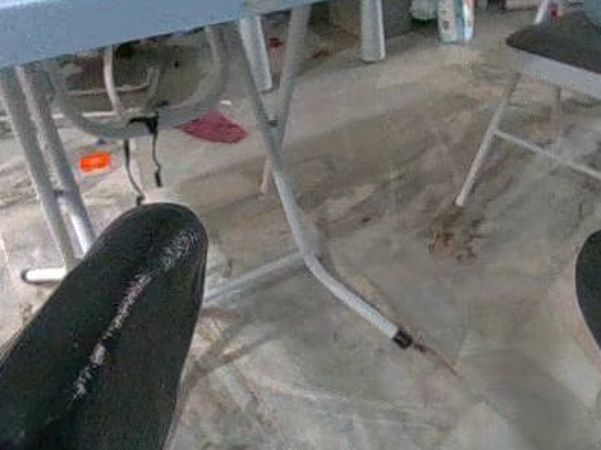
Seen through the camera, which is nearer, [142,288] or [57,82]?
[142,288]

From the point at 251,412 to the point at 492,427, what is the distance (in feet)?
1.29

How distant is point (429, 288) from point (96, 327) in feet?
3.95

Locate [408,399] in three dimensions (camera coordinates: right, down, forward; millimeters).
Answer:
(183, 292, 1040)

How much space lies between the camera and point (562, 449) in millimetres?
944

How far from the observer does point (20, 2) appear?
1.495 ft

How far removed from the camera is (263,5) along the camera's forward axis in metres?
0.52

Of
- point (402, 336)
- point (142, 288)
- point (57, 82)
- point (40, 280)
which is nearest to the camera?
point (142, 288)

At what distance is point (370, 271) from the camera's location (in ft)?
4.23

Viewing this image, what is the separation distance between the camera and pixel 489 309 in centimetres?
118.0

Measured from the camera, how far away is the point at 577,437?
0.96m

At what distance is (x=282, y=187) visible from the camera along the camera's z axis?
1100 mm

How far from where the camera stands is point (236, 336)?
1181 mm

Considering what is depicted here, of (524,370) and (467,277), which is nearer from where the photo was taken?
(524,370)

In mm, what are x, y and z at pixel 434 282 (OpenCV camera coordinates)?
(275, 115, 1250)

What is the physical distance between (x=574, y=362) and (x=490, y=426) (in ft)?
0.70

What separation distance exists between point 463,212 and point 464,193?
43mm

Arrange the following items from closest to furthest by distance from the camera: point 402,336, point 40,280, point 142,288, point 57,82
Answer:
1. point 142,288
2. point 57,82
3. point 402,336
4. point 40,280

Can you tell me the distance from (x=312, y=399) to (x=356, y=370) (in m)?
0.10

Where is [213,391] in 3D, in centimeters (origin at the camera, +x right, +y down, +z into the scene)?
(-14.5, 28.4, 109.1)

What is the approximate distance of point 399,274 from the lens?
1274 millimetres

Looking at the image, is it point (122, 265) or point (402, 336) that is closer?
point (122, 265)

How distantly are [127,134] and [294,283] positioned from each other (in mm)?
470
